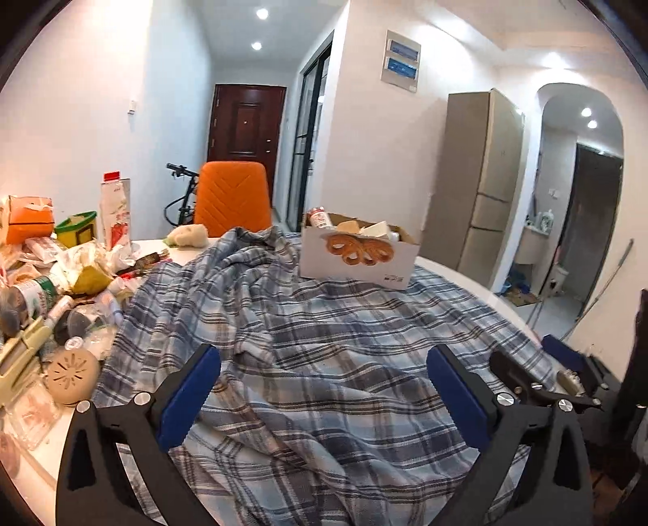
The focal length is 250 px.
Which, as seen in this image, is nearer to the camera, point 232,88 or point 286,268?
point 286,268

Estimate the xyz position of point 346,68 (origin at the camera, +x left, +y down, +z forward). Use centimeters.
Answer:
(-15.1, -139.5, 126.8)

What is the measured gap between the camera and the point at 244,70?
2.85 metres

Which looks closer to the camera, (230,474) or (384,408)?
(230,474)

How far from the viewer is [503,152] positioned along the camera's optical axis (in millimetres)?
1305

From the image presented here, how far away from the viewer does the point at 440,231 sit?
182.5cm

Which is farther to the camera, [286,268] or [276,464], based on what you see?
[286,268]

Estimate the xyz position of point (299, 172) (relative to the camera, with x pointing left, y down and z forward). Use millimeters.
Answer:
(304, -1211, 2821)

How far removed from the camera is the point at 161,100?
1192 mm

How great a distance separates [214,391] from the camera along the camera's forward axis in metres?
0.20

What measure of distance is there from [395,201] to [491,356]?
1.87 metres

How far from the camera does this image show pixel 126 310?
0.23m

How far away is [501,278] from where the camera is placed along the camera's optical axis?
6.692 ft

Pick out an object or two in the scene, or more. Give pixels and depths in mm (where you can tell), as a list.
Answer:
- orange chair (232, 199): 1157 mm
- round beige disc (72, 373)
- red-capped bottle (320, 215): 481 mm
- white cardboard box (356, 259): 433 mm
- plaid cloth (325, 344): 280 mm

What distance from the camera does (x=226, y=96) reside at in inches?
119.88

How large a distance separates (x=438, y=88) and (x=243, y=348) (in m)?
2.23

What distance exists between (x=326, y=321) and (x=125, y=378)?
10.56 inches

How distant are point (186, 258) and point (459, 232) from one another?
1.77 metres
